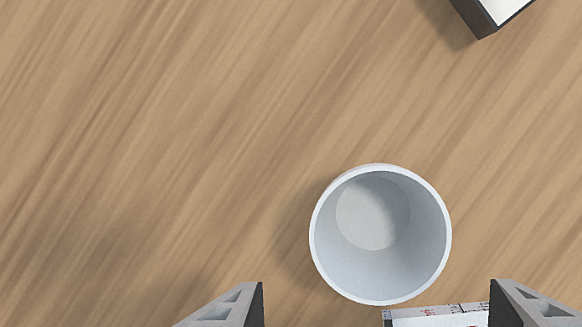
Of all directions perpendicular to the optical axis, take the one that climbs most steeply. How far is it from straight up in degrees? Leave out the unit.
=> 83
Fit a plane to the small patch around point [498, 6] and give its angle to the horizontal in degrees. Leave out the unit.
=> 0
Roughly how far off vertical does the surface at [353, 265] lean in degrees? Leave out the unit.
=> 12
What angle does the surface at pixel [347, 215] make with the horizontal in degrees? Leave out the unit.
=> 0
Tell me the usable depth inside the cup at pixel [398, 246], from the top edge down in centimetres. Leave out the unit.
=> 4.4
